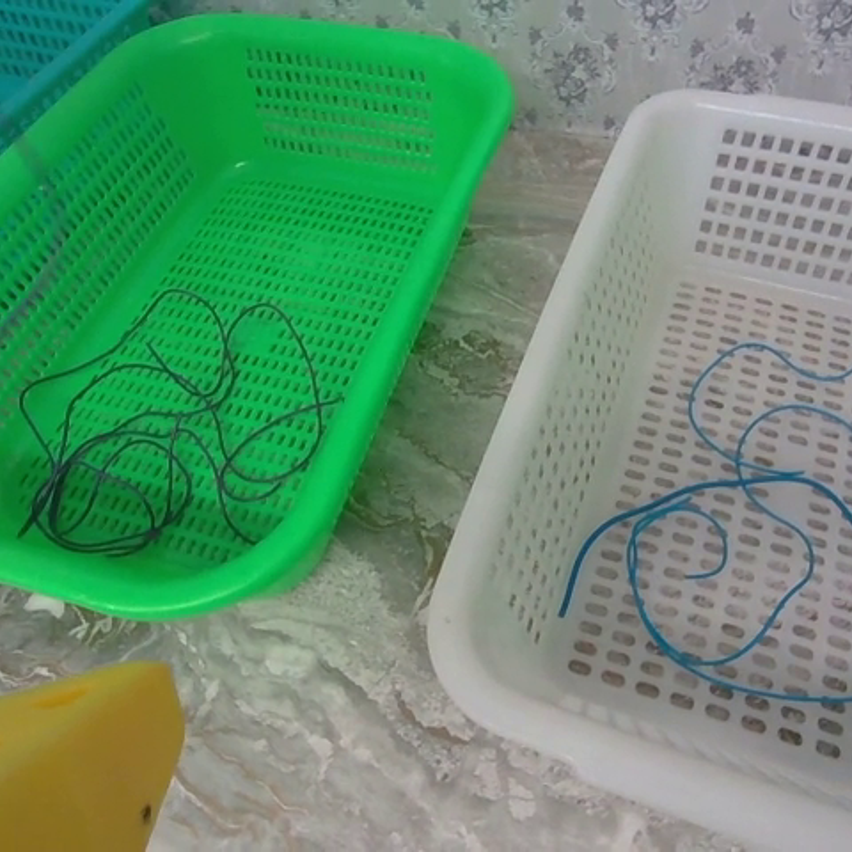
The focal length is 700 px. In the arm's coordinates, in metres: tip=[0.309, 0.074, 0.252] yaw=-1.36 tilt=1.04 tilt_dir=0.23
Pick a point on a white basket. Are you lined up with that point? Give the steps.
White basket: at (813, 229)
Going straight down, the gripper lands at: (540, 829)
Gap right in the image: about 0.172 m
Gap up in the image: about 0.300 m
Image right, in the arm's axes = (cos(yaw), sin(yaw)) = (cos(-1.36), sin(-1.36)) = (0.209, -0.978)
Image up, in the arm's axes = (-sin(yaw), cos(yaw)) = (0.978, 0.209)
Move = gap right * image right + gap up * image up = 0.172 * (0.209, -0.978) + 0.300 * (0.978, 0.209) = (0.329, -0.106) m
New position = tip + move = (0.309, 0.074) + (0.329, -0.106) = (0.638, -0.032) m
Length of the move = sqrt(0.329^2 + (-0.106)^2) = 0.346 m
Lined up (within 0.02 m)? 0.346 >= 0.02, so no
